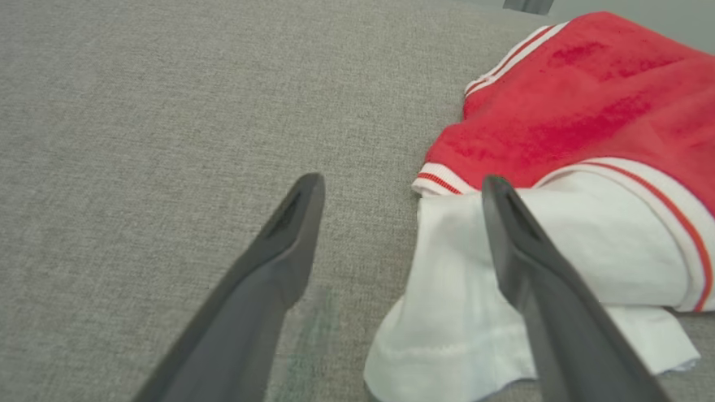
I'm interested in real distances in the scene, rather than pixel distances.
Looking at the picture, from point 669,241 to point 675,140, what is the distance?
65mm

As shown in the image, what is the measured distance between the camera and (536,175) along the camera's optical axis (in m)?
0.170

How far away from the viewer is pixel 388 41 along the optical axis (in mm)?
249

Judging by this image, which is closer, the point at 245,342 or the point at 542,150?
the point at 245,342

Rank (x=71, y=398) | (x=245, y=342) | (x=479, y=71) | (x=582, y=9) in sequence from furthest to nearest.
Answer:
1. (x=582, y=9)
2. (x=479, y=71)
3. (x=71, y=398)
4. (x=245, y=342)

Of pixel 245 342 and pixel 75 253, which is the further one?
pixel 75 253

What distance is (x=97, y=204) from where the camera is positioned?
6.48 inches

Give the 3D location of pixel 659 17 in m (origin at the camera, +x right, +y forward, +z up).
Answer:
(0.489, 0.566, 0.296)

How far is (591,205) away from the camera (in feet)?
0.380

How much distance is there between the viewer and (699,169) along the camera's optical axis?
13.3 cm

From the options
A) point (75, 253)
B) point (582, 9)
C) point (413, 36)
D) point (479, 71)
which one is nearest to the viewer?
point (75, 253)

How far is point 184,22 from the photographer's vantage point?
9.67 inches

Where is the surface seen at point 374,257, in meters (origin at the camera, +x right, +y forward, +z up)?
(0.007, 0.157, -0.022)

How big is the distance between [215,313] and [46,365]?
0.332ft

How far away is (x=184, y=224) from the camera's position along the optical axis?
0.528 ft

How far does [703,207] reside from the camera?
0.120 metres

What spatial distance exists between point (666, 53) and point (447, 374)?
0.232 metres

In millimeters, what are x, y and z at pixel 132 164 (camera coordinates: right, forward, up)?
(-97, 177, 16)

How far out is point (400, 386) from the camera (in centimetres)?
11.3

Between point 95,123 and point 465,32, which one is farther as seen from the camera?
point 465,32

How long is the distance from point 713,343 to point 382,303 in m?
0.131

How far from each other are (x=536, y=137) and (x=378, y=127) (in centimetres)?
7.7

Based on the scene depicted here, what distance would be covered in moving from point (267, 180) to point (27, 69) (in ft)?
0.506
